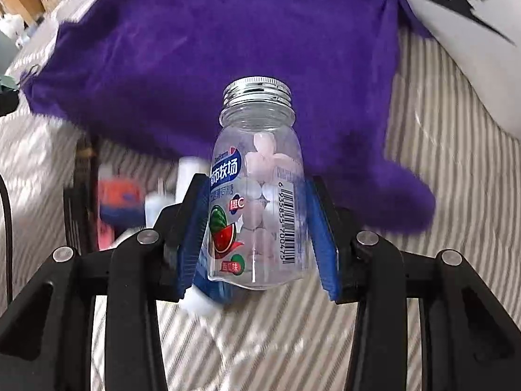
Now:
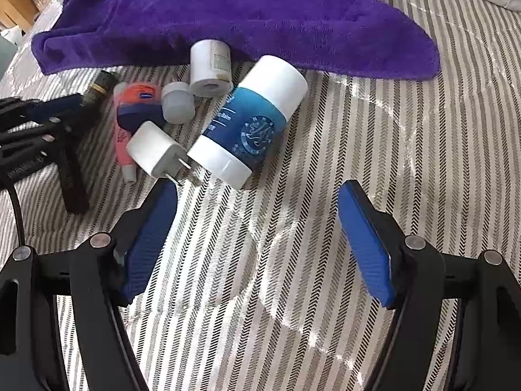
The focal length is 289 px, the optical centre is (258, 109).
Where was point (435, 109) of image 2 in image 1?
hidden
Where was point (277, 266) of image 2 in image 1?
[236, 376]
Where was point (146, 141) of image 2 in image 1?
hidden
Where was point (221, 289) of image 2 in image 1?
[187, 382]
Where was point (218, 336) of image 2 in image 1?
out of view
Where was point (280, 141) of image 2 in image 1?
hidden
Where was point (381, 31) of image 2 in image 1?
[381, 197]
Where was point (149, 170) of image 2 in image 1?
hidden
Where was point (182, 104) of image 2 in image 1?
hidden
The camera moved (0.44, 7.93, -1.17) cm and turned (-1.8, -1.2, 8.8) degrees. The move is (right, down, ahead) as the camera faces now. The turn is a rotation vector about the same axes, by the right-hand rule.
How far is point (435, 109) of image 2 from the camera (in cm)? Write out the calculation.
Same point in image 1: hidden, so can't triangulate
Depth by eye ≈ 16.0 cm
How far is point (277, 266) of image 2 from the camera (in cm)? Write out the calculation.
Same point in image 1: (236, 376)
Lens distortion: too large to triangulate
Depth by eye ≈ 14.0 cm
